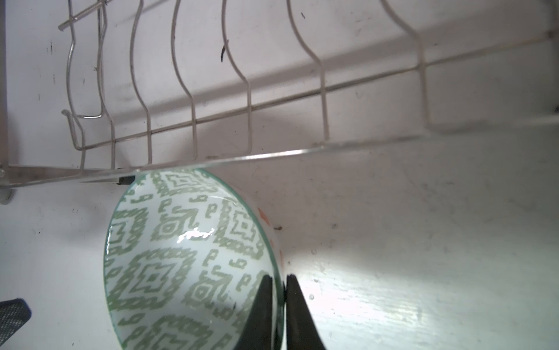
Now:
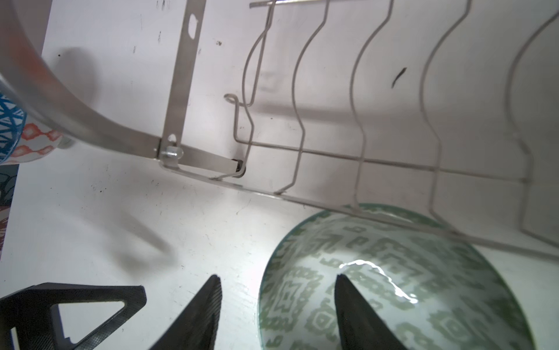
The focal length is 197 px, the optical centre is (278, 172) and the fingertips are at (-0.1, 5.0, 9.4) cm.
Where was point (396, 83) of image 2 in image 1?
[223, 58]
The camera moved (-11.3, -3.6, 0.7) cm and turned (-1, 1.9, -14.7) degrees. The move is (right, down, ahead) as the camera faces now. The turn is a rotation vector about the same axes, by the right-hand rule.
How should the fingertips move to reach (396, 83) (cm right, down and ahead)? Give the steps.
Match in image 1: (223, 58)
Lens distortion: small
With the camera's turn undone = (223, 58) rotated by (1, -1.9, 14.7) degrees = (247, 41)
Disparity in x = 247 − 396 = -149 px
Pixels from centre = 247 − 278 = -31 px
Depth = (focal length × move right − pixels from centre × move ahead) ÷ disparity = (197 × (-11.3) − (-31) × 0.7) ÷ (-149) = (-2226.1 − (-21.7)) ÷ (-149) = -2204.4 ÷ (-149) = 14.8 cm
Right of the camera ≈ 8.9 cm
Down from the camera ≈ -6.3 cm
Offset = (right, down, depth) − fingertips = (8.9, -6.3, 14.8) − (-0.1, 5.0, 9.4) = (9.0, -11.3, 5.4) cm
Between the fingers? no
